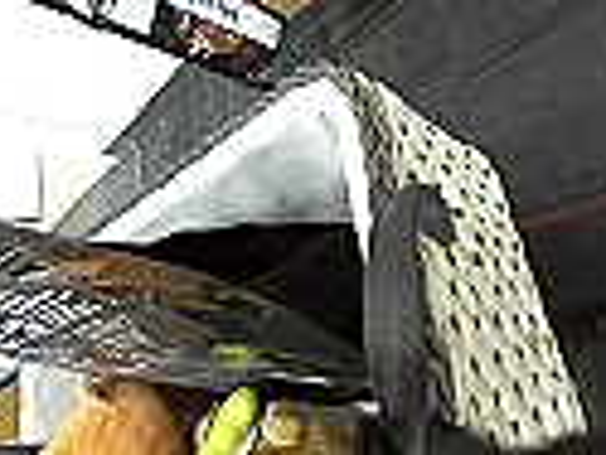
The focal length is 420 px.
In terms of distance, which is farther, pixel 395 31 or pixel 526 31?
pixel 395 31

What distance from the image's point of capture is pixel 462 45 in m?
0.906

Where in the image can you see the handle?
(385, 302)

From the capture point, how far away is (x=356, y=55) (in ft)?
3.693

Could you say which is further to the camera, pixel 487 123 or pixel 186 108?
pixel 186 108

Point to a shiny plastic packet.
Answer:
(94,302)

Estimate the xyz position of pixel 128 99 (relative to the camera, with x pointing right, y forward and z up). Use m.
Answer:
(-0.793, 1.995, 0.587)

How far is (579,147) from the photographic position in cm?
72.6

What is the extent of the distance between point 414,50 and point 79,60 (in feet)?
4.684

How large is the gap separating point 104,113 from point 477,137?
181.0 cm

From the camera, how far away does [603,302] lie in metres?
0.682

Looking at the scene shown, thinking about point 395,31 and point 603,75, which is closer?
point 603,75

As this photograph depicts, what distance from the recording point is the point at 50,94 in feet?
6.282

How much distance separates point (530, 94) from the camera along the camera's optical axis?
0.795 metres

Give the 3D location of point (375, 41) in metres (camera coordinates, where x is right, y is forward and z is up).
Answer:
(0.189, 1.084, 0.482)

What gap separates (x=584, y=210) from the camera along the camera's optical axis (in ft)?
2.339

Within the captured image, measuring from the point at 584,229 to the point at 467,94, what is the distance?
0.369m

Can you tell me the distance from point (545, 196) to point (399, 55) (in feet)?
1.628

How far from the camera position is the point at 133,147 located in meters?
2.101
